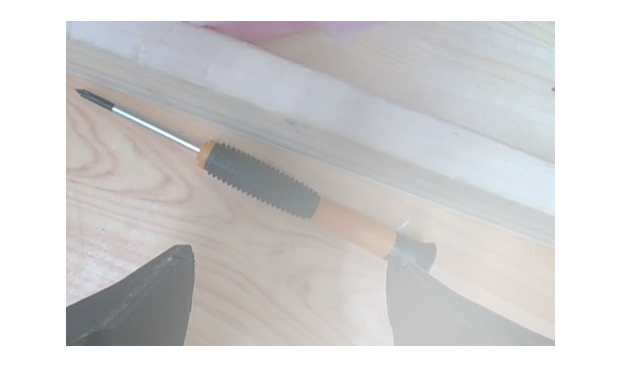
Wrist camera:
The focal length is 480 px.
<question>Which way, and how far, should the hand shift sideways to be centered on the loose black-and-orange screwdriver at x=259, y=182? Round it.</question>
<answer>left 0.01 m</answer>
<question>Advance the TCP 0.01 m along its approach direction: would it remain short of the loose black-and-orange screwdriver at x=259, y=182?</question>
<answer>yes</answer>
